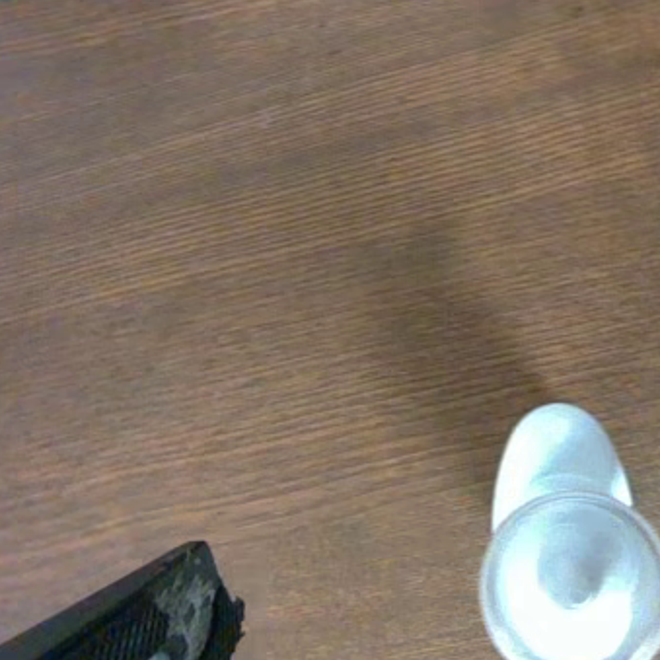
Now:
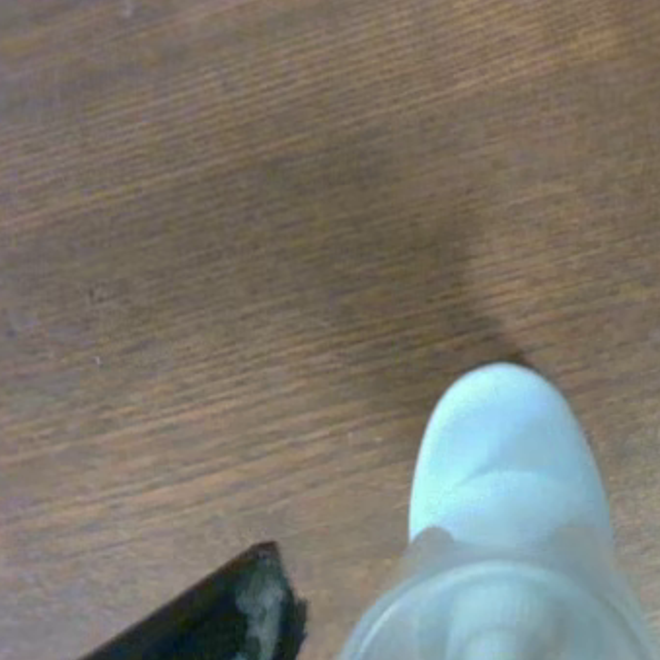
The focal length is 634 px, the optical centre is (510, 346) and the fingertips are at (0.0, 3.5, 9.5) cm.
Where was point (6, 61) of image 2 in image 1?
[169, 157]
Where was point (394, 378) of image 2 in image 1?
[455, 419]
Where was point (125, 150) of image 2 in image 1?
[253, 229]
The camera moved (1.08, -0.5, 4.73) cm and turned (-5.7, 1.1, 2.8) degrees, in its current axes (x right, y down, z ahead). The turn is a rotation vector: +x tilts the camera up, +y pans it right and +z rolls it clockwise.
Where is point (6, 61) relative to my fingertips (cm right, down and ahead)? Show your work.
In image 1: (169, 157)
Lens distortion: small
With the camera's turn undone = (169, 157) rotated by (5.7, -1.1, -2.8) degrees = (130, 102)
Disparity in x = 130 - 6 = 124 px
Pixels from centre = 130 - 510 = -380 px
Depth = (focal length * move right - pixels from centre * move ahead) / disparity = (634 * 1.08 - (-380) * 4.73) / 124 = (684.72 - (-1797.4)) / 124 = 2482.12 / 124 = 20.0 cm
Right of the camera ≈ -16.1 cm
Down from the camera ≈ -9.1 cm
From the fingertips = (right, down, depth) - fingertips = (-16.1, -9.1, 20.0) - (0.0, 3.5, 9.5) = (-16.1, -12.6, 10.5) cm
Between the fingers? no
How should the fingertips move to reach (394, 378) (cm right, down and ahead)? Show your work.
In image 1: (455, 419)
Lens distortion: small
With the camera's turn undone = (455, 419) rotated by (5.7, -1.1, -2.8) degrees = (445, 359)
Disparity in x = 445 - 394 = 51 px
Pixels from centre = 445 - 510 = -65 px
Depth = (focal length * move right - pixels from centre * move ahead) / disparity = (634 * 1.08 - (-65) * 4.73) / 51 = (684.72 - (-307.45)) / 51 = 992.17 / 51 = 19.5 cm
Right of the camera = (x - centre x) * depth / focal length = (394 - 510) * 19.5 / 634 = -3.6 cm
Down from the camera = (y - centre y) * depth / focal length = (378 - 346) * 19.5 / 634 = 1.0 cm
From the fingertips = (right, down, depth) - fingertips = (-3.6, 1.0, 19.5) - (0.0, 3.5, 9.5) = (-3.6, -2.5, 10.0) cm
Between the fingers? no
